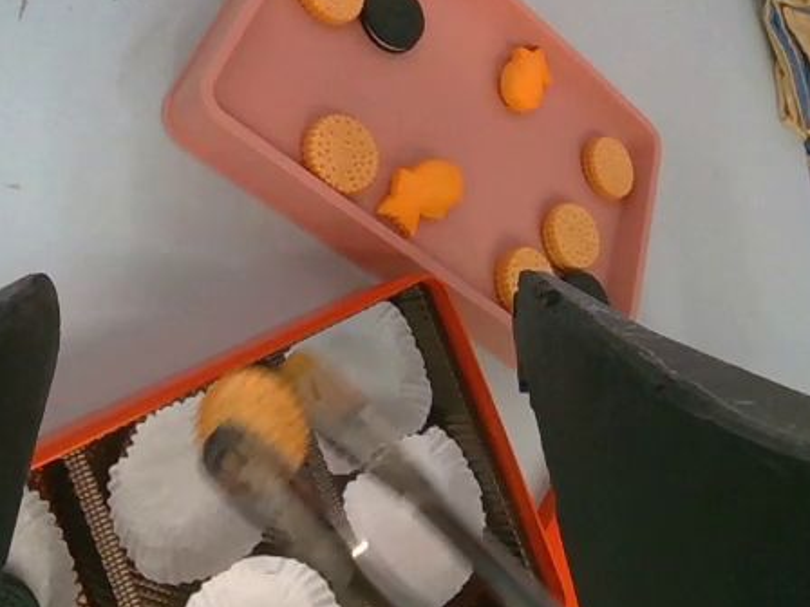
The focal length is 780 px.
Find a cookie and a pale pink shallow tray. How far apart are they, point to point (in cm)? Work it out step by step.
Cookie: at (339, 154), depth ≈ 44.6 cm
Pale pink shallow tray: at (281, 69), depth ≈ 45.6 cm
Difference in the image plane ≈ 6.0 cm
Depth difference = 45.6 − 44.6 = 1.0 cm
Distance = √(difference in the image plane² + depth difference²) = √(6.0² + 1.0²) = 6.1 cm
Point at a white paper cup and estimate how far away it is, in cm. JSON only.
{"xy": [264, 593], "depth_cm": 37.5}
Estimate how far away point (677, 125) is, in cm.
68.8
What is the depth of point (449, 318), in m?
0.43
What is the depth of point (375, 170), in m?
0.46
